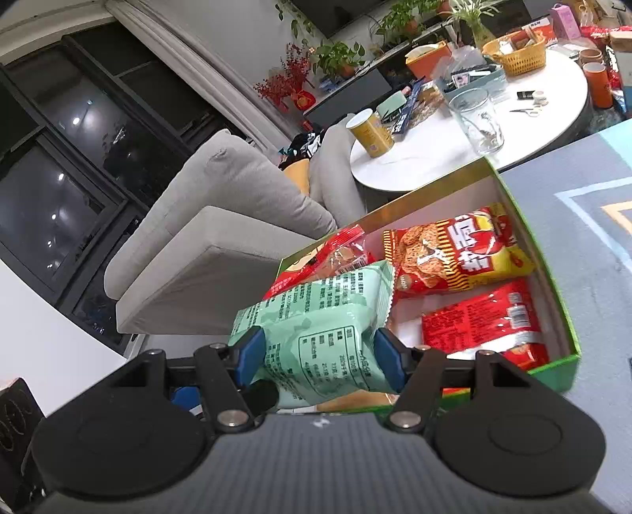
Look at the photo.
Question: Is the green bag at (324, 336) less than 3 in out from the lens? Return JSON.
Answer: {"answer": false}

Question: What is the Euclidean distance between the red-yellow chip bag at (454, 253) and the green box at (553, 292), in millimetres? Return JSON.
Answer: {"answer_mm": 99}

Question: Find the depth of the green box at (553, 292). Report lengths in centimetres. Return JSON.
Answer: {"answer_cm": 13.6}

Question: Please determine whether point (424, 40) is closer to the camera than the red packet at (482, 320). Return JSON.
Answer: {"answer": false}

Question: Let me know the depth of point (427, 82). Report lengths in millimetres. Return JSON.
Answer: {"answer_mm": 710}

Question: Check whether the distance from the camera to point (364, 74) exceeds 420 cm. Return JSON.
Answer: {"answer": false}

